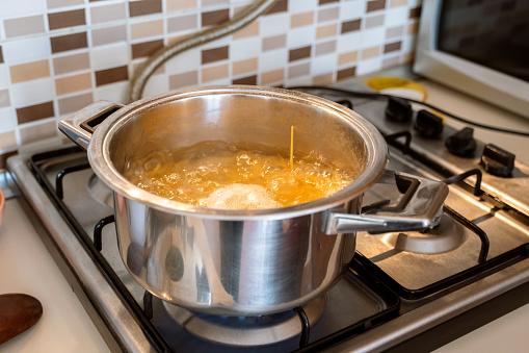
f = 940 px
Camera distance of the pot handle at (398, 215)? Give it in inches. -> Somewhere near 28.4 in.
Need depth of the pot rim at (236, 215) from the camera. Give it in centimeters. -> Looks like 68.5 cm.
